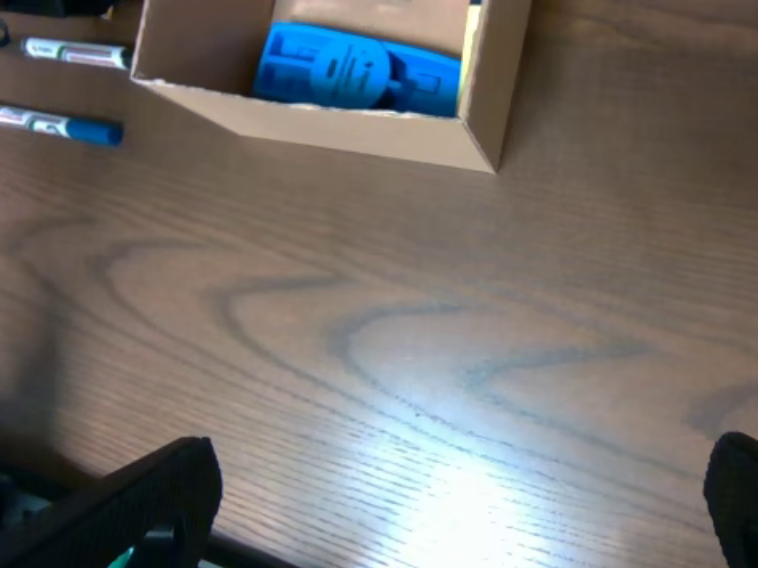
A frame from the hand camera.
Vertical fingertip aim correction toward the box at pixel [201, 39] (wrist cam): Up.
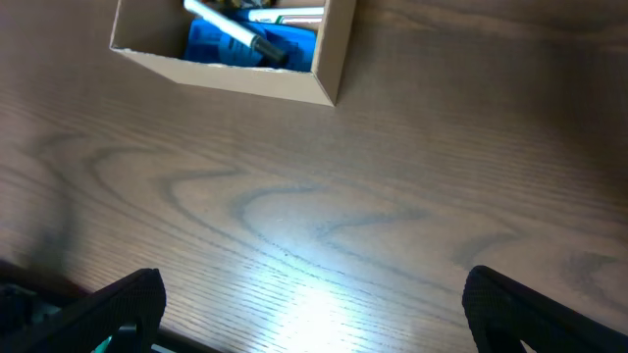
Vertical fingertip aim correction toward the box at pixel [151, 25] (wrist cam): Up.
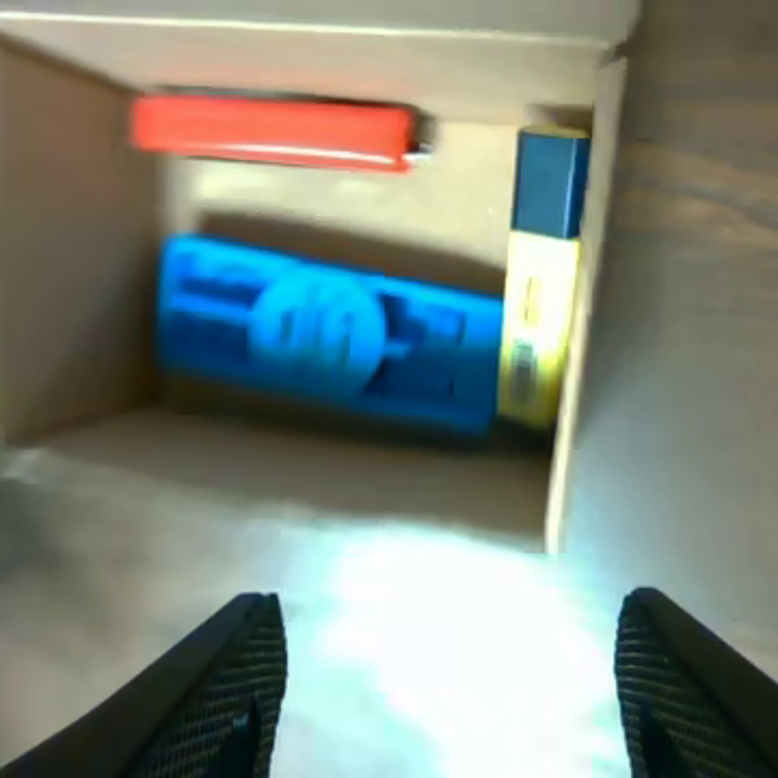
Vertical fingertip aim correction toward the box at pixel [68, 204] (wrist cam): Up.
